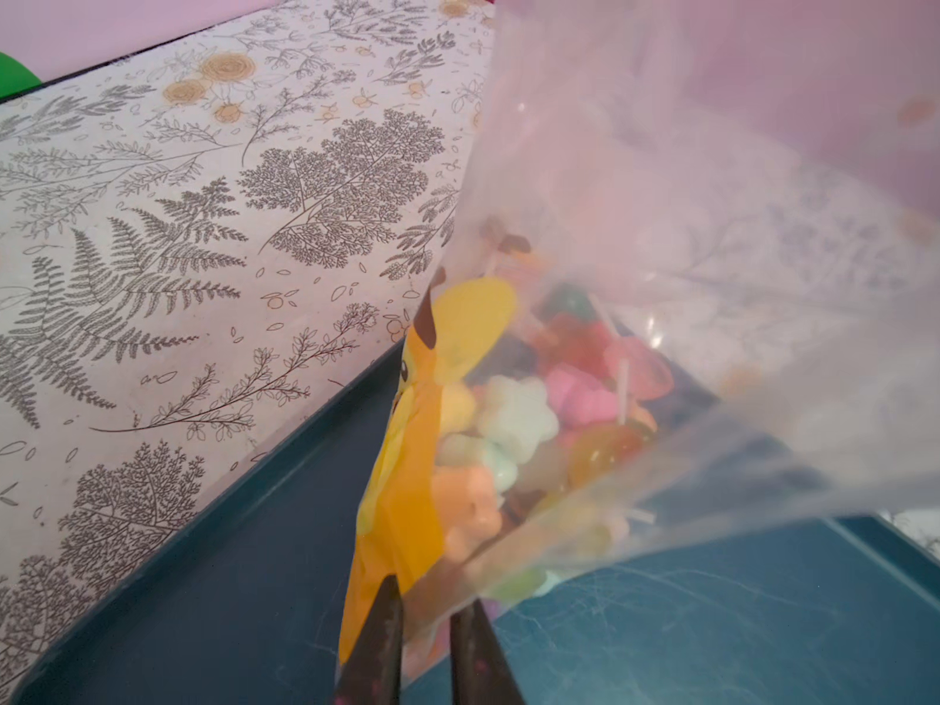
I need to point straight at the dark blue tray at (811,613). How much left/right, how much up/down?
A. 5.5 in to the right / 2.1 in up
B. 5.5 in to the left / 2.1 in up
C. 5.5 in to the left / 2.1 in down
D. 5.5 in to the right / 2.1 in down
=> D
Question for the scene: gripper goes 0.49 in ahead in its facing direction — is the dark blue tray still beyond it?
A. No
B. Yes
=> B
